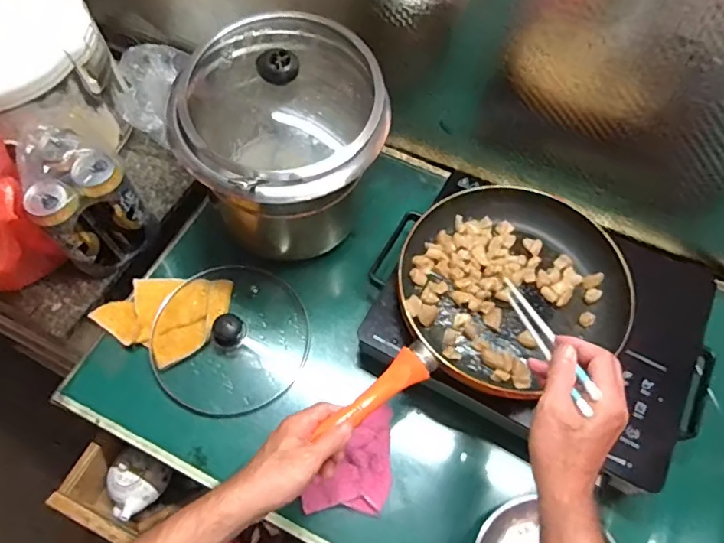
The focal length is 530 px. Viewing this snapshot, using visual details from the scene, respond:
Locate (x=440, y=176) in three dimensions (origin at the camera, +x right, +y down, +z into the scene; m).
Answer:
(0.131, -0.159, 0.897)

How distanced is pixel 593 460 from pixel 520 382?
204 mm

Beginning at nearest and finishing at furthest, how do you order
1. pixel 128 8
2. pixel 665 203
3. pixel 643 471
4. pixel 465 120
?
pixel 643 471 → pixel 665 203 → pixel 465 120 → pixel 128 8

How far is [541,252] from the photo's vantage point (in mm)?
747

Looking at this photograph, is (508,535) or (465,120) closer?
(508,535)

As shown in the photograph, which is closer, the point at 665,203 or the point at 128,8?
the point at 665,203

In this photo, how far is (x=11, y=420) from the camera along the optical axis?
1.580 m

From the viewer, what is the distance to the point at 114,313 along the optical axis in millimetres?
747

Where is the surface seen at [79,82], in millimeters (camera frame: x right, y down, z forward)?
(-401, -268, 757)

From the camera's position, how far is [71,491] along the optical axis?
70.8 cm

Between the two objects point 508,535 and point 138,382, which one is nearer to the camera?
point 508,535

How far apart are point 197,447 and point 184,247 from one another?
0.324m

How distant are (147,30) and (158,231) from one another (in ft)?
1.734

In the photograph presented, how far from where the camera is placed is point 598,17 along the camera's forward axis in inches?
23.81

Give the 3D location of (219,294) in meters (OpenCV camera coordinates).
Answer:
(-0.204, 0.033, 0.760)

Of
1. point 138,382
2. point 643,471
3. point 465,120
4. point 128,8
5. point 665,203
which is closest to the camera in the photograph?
point 643,471

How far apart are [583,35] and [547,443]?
466mm

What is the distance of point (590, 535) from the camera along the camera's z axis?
1.336 ft

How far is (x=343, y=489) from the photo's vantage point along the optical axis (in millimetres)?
639

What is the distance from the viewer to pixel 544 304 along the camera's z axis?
0.698m

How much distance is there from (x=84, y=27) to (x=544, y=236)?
0.693 m

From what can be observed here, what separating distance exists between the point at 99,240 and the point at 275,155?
0.953 feet

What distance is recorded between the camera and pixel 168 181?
0.885 m
